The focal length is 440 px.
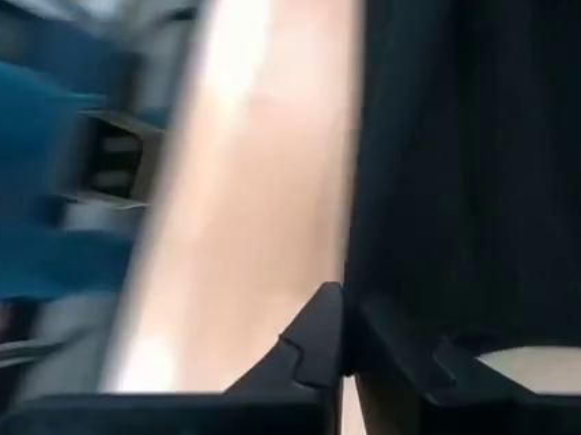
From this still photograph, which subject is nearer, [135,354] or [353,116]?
[353,116]

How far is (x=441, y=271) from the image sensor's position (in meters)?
0.14

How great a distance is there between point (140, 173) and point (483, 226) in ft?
0.57

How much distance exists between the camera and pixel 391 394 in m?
0.07

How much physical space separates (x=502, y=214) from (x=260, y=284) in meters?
0.10

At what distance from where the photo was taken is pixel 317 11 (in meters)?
0.20

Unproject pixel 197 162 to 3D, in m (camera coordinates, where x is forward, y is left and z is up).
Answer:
(0.230, 0.048, 0.028)

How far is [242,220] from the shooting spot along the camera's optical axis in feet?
0.67

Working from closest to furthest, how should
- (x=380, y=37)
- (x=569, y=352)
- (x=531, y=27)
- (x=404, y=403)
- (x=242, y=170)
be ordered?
(x=404, y=403), (x=569, y=352), (x=531, y=27), (x=380, y=37), (x=242, y=170)

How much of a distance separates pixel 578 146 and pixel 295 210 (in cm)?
10.5

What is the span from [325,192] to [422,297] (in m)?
0.06

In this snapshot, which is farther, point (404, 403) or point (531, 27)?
point (531, 27)

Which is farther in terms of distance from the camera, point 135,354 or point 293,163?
point 135,354

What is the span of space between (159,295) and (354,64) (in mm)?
149

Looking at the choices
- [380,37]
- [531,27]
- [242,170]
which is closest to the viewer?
[531,27]

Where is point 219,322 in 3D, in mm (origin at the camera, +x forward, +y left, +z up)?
(203, 32, -49)

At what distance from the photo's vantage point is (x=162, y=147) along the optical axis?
0.24 m

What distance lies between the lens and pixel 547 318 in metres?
0.13

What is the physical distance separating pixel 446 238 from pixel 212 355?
120 millimetres

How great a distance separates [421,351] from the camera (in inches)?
2.68

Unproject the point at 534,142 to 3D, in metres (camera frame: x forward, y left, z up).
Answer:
(0.138, -0.078, 0.024)

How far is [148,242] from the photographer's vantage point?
0.24m

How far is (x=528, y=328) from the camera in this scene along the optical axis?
0.13 meters
